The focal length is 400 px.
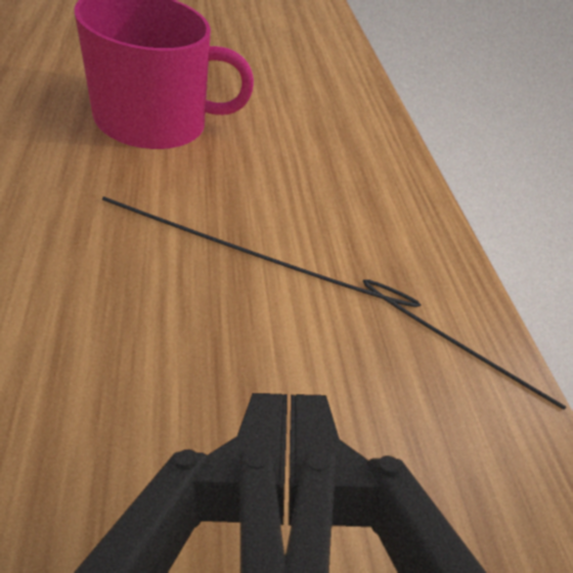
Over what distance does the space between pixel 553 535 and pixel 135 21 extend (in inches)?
17.43

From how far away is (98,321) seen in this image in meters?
0.223

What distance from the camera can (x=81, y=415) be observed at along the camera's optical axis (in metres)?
0.193

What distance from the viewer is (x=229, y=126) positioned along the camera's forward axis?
36.0 cm

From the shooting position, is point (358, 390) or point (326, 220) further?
point (326, 220)

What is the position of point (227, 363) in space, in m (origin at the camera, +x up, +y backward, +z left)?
(-0.043, -0.225, 0.033)

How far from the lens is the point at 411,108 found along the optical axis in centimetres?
194.6

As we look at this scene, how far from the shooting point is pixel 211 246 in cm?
27.3

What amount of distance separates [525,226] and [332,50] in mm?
1383

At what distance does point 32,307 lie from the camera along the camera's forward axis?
22.0 centimetres

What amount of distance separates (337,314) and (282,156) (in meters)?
0.164

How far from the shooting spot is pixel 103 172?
29.2 cm

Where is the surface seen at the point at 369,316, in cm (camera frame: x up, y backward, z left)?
(-2.0, -26.7, -5.6)

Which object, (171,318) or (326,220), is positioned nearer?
(171,318)

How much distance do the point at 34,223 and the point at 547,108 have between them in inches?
111.58

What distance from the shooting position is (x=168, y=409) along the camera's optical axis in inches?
8.02

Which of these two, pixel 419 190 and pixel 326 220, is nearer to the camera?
pixel 326 220

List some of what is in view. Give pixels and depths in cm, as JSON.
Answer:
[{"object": "mug", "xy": [151, 79], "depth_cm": 27.5}]
